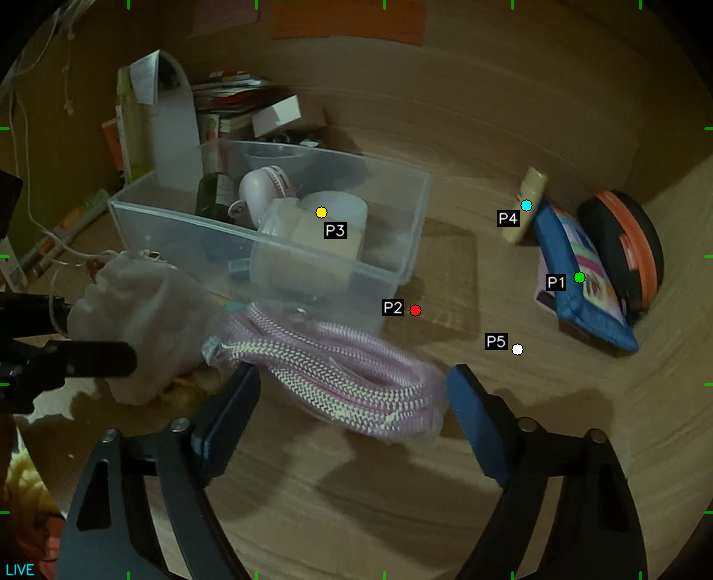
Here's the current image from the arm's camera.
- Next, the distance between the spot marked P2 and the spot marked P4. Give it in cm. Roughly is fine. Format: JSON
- {"answer_cm": 20}
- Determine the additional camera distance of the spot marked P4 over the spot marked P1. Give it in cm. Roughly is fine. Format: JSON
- {"answer_cm": 8}
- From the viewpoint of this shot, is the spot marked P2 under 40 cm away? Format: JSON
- {"answer": true}
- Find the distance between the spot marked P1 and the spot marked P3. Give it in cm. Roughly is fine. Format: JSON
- {"answer_cm": 24}
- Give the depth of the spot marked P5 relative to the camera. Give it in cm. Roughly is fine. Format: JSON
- {"answer_cm": 19}
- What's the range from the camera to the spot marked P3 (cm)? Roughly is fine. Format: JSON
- {"answer_cm": 24}
